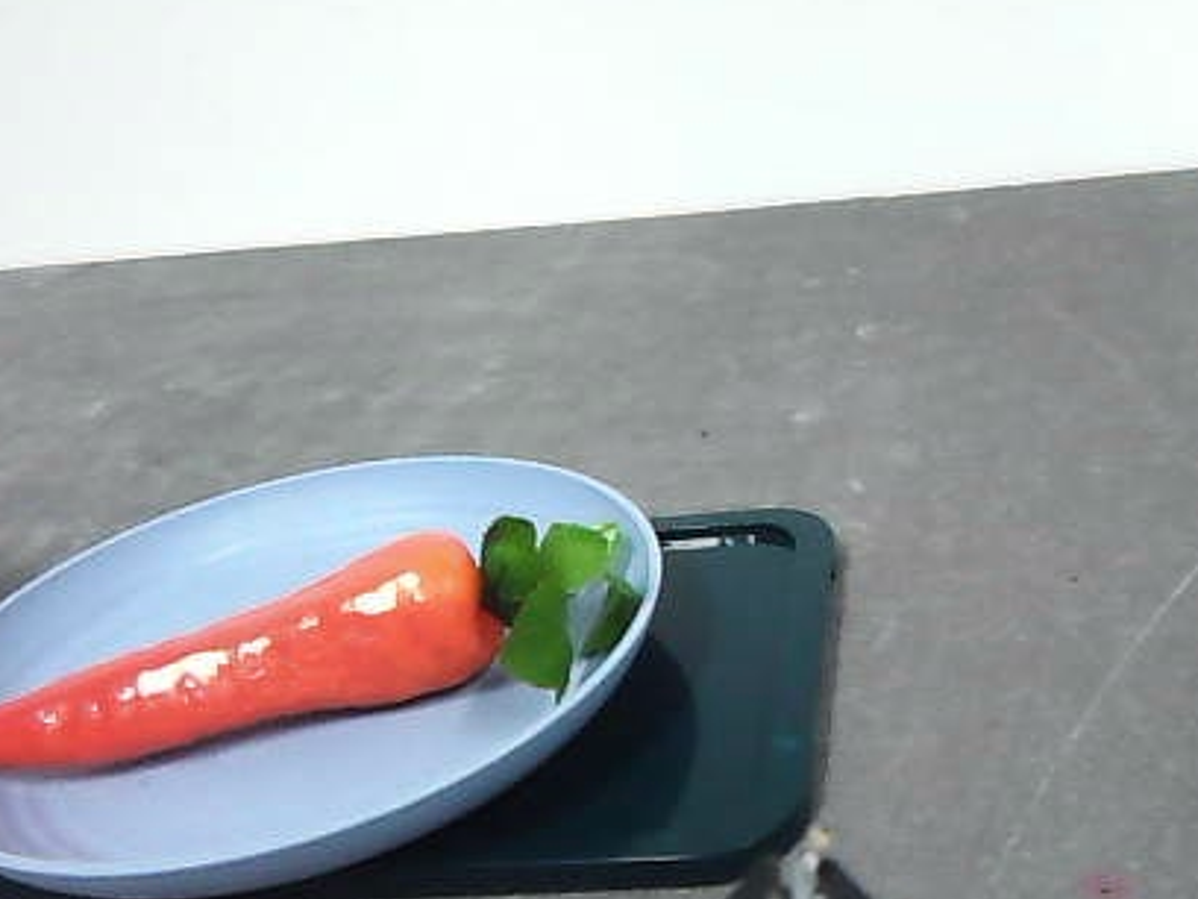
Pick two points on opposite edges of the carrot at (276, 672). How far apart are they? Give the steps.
Actual size ~ 11.4 cm
Endpoints: (51, 765), (481, 589)
Size in pixels = sqrt((481 - 51)**2 + (765 - 589)**2) = 465 px
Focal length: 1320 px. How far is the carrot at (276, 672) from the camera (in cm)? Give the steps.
Distance = focal length * actual size / size in pixels = 1320 * 11.4 / 465 = 32.4 cm
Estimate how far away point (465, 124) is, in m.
0.718
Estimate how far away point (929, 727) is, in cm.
33.6
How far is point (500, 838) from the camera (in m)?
0.309
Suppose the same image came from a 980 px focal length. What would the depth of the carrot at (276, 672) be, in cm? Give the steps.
Distance = focal length * actual size / size in pixels = 980 * 11.4 / 465 = 24.0 cm
